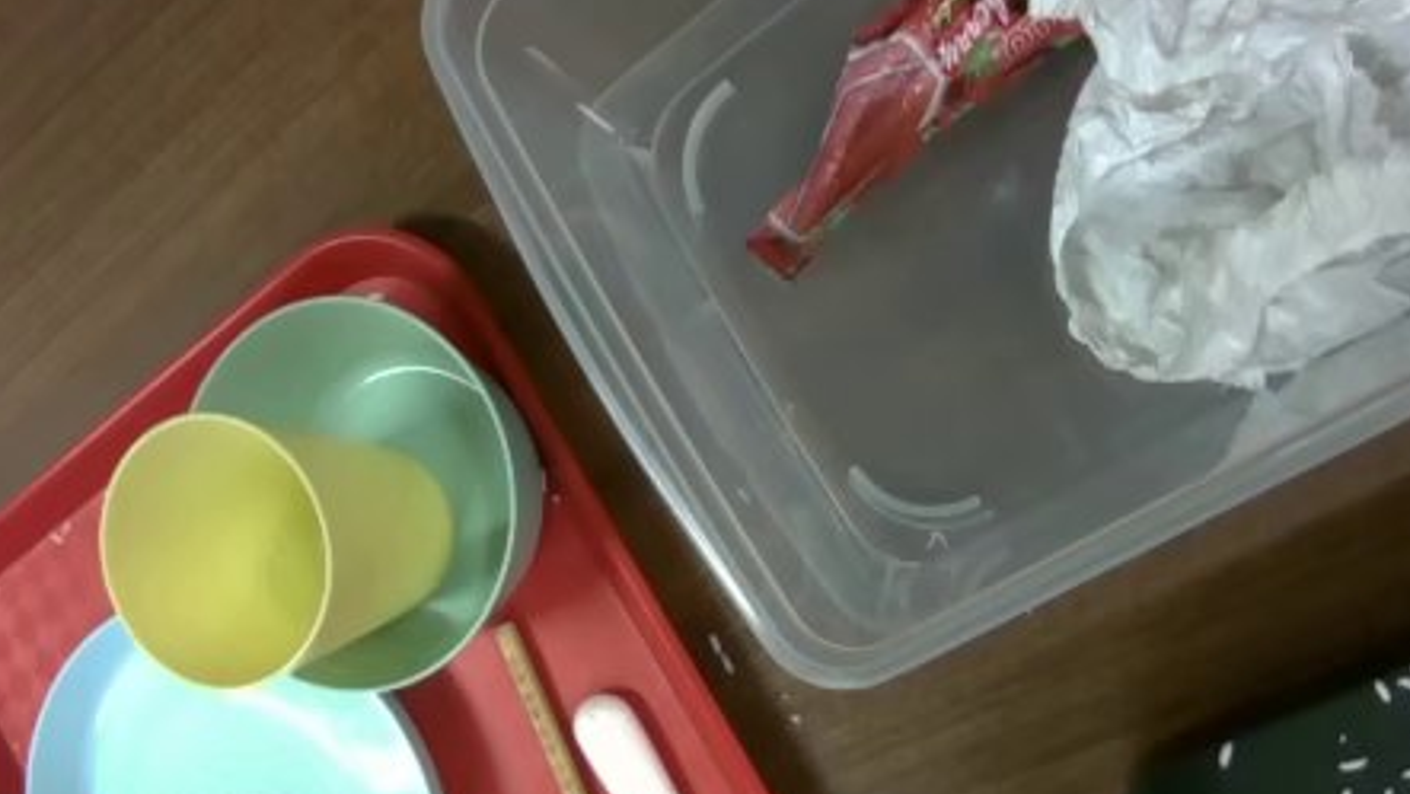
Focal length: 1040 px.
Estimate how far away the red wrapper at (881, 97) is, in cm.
28.0
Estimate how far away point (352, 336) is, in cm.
33.5
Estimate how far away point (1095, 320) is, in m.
0.269
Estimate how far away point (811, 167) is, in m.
0.292
